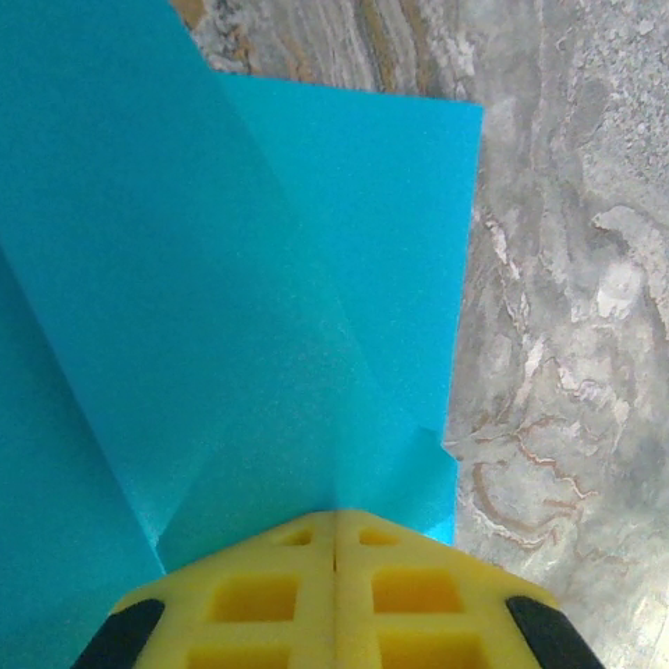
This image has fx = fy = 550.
**Question:** State the distance between the gripper fingertips and the blue paper near (226,254). Measure in mm.
**Answer:** 54 mm

